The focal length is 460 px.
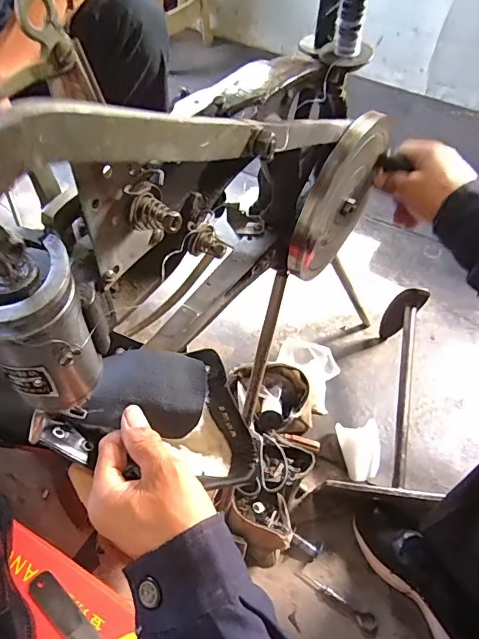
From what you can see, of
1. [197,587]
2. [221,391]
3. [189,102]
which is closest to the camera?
[197,587]

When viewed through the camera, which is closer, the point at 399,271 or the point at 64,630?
the point at 64,630

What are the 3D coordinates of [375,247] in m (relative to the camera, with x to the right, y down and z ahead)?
(0.319, -0.163, 1.175)

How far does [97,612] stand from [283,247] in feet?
1.635

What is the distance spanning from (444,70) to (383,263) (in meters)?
0.730

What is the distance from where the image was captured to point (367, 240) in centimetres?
118.4

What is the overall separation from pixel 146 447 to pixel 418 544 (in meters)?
0.543

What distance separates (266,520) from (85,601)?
0.284m

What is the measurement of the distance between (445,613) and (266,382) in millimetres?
415

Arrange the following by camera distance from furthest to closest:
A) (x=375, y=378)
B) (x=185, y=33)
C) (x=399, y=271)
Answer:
(x=185, y=33) → (x=399, y=271) → (x=375, y=378)

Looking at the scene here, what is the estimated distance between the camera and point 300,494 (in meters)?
0.773

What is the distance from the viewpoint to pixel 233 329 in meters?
0.985

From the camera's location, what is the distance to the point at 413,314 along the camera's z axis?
877 millimetres

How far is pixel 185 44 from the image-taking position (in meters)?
1.705

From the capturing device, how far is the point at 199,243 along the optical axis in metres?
0.333

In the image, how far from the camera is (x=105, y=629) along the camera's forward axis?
1.701 ft

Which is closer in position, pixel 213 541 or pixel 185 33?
pixel 213 541

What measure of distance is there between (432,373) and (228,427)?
0.634m

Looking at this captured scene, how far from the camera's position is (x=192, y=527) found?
0.938 ft

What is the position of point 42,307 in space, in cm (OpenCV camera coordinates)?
(-9.3, -0.5, 21.3)

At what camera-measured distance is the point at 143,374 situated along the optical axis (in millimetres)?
366

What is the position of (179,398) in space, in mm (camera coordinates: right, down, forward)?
(-48, 64, 360)

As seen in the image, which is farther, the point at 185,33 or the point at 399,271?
the point at 185,33
